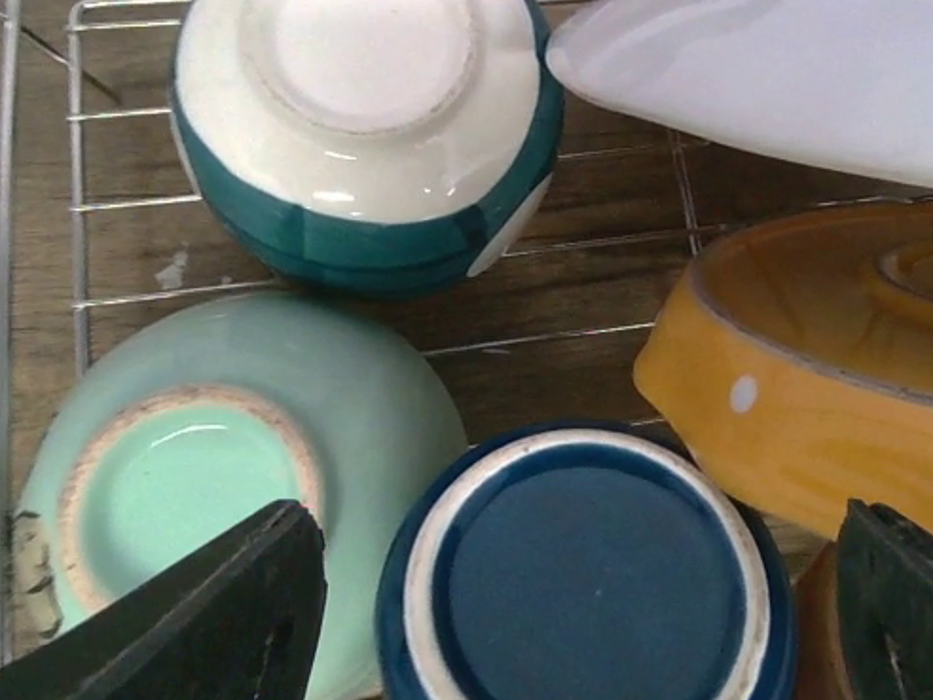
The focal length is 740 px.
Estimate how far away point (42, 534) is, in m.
0.156
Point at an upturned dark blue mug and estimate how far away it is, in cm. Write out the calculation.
Pixel: (583, 581)
Opposite edges: (384, 581), (787, 581)
Apparent span = 787 − 384 = 403 px
True span ≈ 7.8 cm
Distance = focal length × true span ÷ apparent span = 740 × 7.8 ÷ 403 = 14.3 cm
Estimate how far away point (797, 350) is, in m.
0.147
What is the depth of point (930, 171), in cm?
11.0
